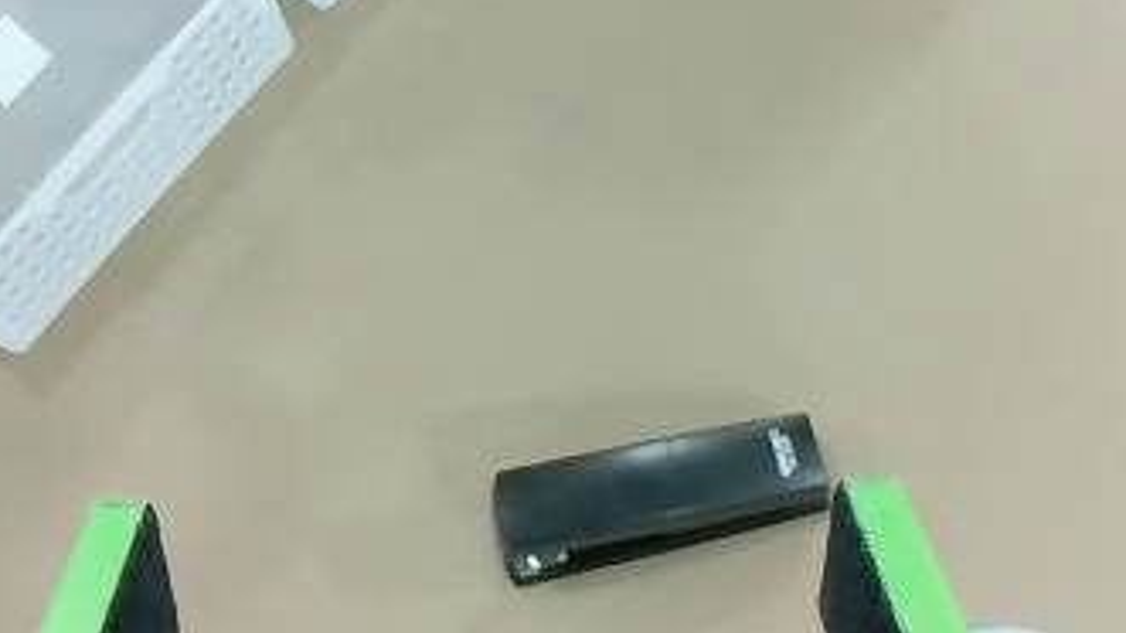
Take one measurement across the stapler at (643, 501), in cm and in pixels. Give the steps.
Physical span: about 11.3 cm
Opposite edges: (494, 532), (821, 466)
Span in pixels = sqrt((821 - 494)^2 + (532 - 466)^2) = 334 px
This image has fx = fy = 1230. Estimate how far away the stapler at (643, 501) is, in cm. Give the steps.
Distance = focal length * physical span / span in pixels = 1230 * 11.3 / 334 = 41.6 cm
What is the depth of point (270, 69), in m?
0.564
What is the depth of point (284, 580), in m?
0.460
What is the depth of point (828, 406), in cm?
44.2
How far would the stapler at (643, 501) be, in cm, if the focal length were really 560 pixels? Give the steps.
Distance = focal length * physical span / span in pixels = 560 * 11.3 / 334 = 18.9 cm
